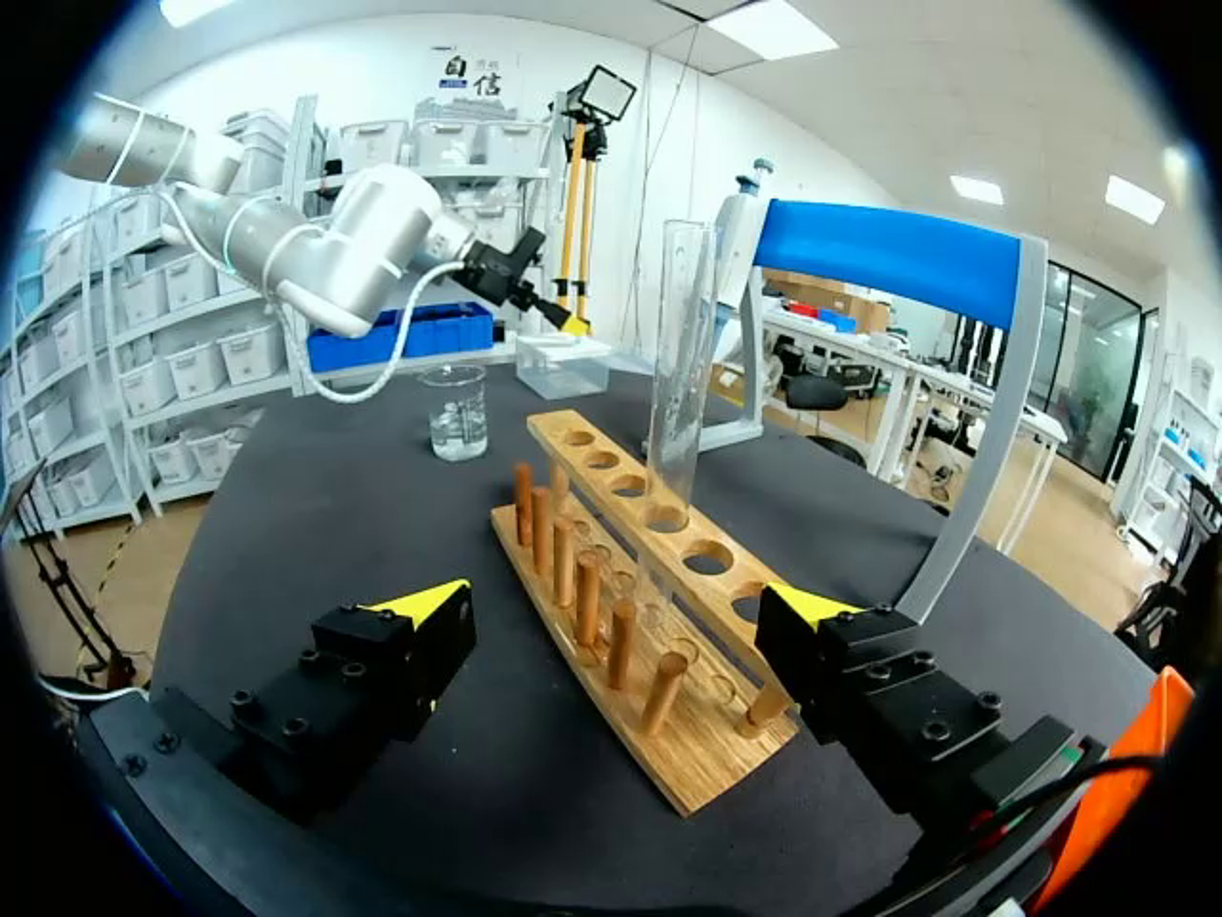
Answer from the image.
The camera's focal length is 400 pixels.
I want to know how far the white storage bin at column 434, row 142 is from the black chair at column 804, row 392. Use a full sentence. The actual distance between the white storage bin at column 434, row 142 and the black chair at column 804, row 392 is close to 1.870m.
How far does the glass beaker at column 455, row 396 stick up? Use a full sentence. In this pose, the height of the glass beaker at column 455, row 396 is 0.081m.
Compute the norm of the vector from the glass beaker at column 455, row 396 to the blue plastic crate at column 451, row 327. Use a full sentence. The glass beaker at column 455, row 396 and the blue plastic crate at column 451, row 327 are 1.381m apart.
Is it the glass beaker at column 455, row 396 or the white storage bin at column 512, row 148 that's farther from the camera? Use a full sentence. Between the glass beaker at column 455, row 396 and the white storage bin at column 512, row 148, the one lying at greater depth is the white storage bin.
